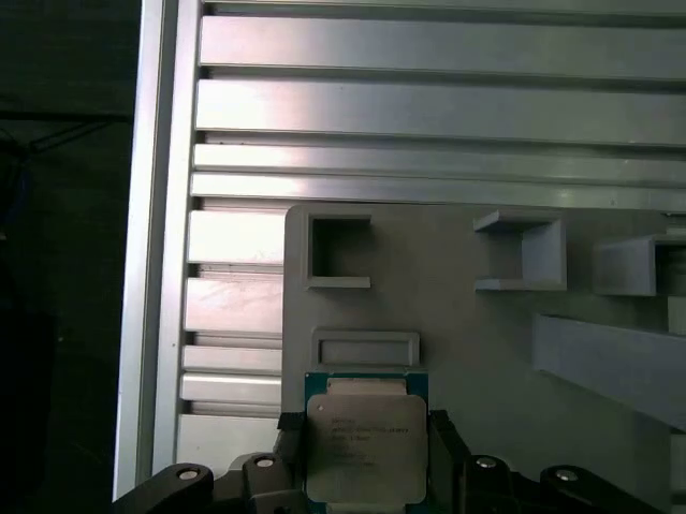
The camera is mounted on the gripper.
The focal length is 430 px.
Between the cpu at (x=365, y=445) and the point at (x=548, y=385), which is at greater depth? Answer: The point at (x=548, y=385).
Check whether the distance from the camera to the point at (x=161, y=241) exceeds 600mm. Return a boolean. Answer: False
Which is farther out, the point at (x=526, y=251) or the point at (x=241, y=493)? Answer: The point at (x=526, y=251).
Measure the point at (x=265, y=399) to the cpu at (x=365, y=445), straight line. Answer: Around 113mm.
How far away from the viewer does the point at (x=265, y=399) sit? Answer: Around 246mm.
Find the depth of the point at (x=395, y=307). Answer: Around 240mm.
